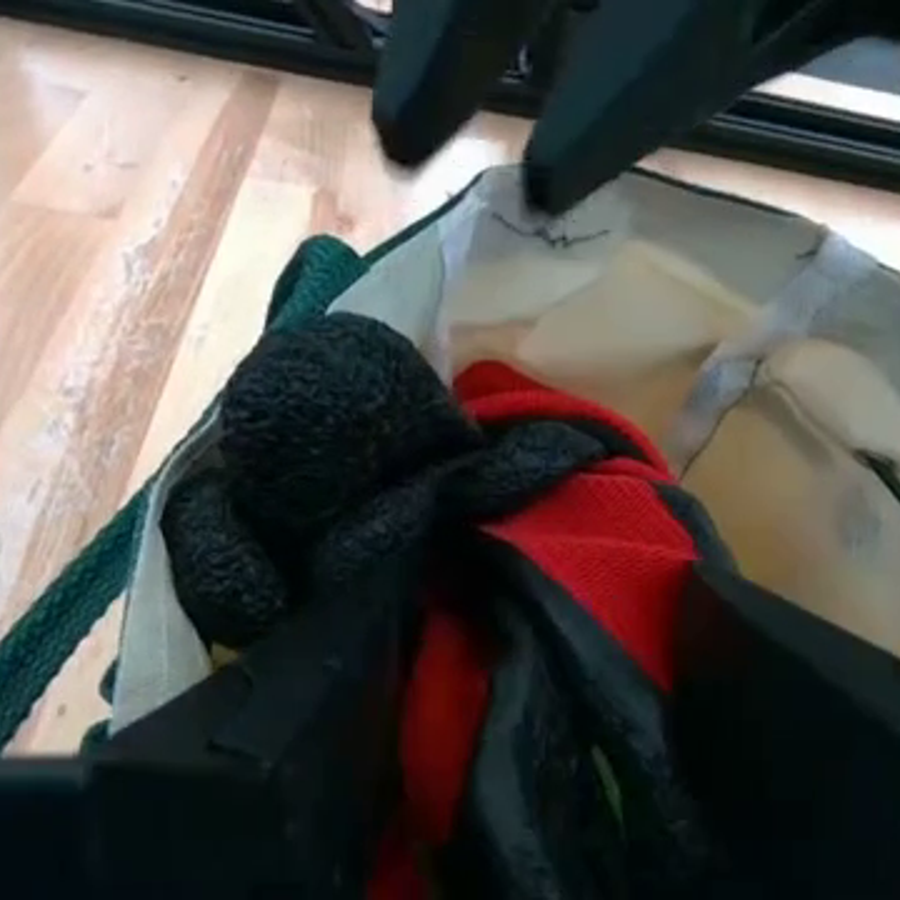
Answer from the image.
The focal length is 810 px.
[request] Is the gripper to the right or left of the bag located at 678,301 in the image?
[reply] Left
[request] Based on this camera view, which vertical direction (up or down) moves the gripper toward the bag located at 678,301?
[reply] Up
